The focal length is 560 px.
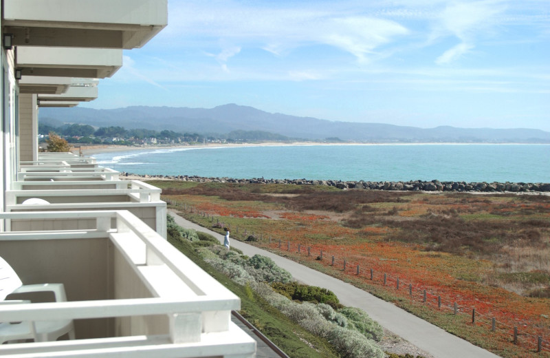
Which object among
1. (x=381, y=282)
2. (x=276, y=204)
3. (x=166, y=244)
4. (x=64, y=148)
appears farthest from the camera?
(x=276, y=204)

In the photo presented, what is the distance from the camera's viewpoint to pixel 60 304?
2.40 m

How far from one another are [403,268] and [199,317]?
27324 millimetres

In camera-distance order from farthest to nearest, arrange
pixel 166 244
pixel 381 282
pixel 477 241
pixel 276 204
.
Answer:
pixel 276 204
pixel 477 241
pixel 381 282
pixel 166 244

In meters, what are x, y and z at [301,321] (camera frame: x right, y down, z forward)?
(0.68, 3.69, 14.59)

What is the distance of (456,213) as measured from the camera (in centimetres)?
5147

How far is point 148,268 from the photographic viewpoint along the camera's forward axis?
12.4 ft

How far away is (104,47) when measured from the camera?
924 centimetres

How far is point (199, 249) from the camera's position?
21.6m

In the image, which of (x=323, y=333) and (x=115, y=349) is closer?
(x=115, y=349)

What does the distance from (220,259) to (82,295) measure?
45.9 ft

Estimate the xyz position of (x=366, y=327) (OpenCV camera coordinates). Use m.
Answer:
(2.65, 4.30, 16.39)

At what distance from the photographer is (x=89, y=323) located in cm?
535

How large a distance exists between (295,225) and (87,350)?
137 feet

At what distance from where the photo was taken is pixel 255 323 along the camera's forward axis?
35.8 feet

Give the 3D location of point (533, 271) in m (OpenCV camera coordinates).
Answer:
(12.97, 4.63, 28.28)

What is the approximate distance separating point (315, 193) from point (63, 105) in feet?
166

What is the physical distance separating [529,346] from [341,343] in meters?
7.66

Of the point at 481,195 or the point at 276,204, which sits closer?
the point at 276,204

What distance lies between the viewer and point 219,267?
18.0 metres

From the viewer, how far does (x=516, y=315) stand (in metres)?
20.8

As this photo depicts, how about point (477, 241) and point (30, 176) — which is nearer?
point (30, 176)

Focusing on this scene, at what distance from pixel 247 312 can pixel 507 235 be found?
32.5 meters
